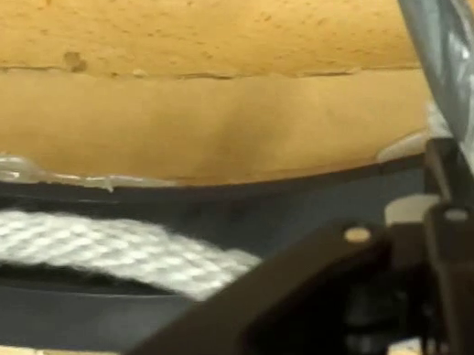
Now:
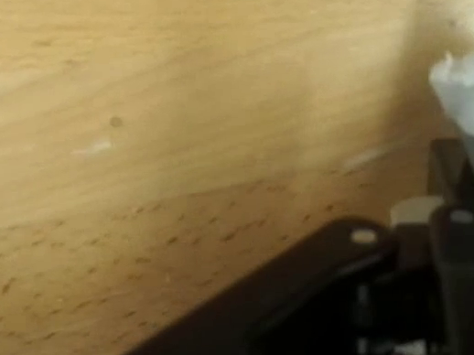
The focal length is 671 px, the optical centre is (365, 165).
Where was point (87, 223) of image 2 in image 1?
out of view
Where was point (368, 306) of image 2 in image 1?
on the gripper
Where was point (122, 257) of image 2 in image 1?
[390, 28]
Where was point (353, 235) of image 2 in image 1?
on the gripper
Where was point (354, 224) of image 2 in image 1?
on the gripper
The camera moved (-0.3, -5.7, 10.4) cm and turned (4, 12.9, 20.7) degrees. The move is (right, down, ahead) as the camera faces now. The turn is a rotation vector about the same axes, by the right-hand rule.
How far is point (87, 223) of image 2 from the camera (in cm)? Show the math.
In image 1: out of view, so can't triangulate
Depth by eye ≈ 19.5 cm
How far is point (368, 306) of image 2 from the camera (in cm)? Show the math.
In image 1: it moves with the camera, so can't triangulate
Depth by eye ≈ 12.1 cm
